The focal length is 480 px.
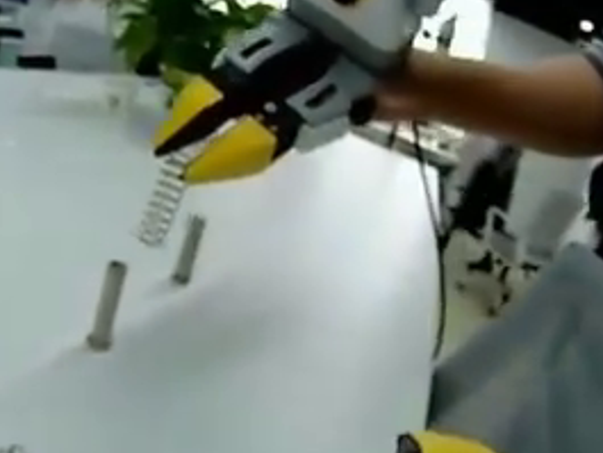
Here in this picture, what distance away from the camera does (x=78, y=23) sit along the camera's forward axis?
133.7 centimetres

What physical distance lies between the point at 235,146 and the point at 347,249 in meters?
0.40

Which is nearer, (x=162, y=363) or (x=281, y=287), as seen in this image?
(x=162, y=363)

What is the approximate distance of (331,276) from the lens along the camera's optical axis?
51.7cm

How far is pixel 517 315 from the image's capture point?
1.248 ft

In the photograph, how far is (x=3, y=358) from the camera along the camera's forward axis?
22.6 cm

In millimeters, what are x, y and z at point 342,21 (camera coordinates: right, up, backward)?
(30, 114, -260)

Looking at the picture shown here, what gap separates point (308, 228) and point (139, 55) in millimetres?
542

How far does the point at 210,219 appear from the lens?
0.55m

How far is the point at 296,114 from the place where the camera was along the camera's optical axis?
249mm

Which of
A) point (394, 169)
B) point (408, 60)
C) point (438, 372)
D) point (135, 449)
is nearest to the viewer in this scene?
point (135, 449)

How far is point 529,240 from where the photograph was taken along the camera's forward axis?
3181 mm

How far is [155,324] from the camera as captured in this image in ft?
1.05

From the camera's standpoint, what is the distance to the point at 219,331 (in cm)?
34.5

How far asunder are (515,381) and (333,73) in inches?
11.07

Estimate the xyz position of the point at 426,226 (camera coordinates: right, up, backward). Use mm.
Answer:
(240, -1, -895)

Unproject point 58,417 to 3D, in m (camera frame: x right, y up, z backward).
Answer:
(-0.117, -0.100, -0.209)

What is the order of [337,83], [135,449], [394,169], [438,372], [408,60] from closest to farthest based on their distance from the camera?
[135,449] < [337,83] < [408,60] < [438,372] < [394,169]

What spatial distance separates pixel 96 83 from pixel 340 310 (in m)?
1.16

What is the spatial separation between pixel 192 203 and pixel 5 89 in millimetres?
657

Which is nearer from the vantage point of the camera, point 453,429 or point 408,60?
point 408,60

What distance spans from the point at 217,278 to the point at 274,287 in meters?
0.06

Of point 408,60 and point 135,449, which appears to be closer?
point 135,449
